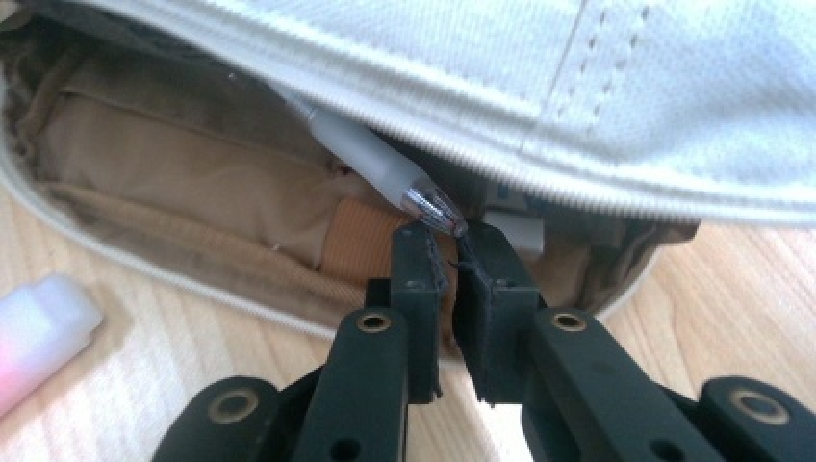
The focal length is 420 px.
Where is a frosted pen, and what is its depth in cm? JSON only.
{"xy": [376, 164], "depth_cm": 10.9}
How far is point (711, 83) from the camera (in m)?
0.059
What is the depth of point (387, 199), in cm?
11.9
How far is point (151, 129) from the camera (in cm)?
15.0
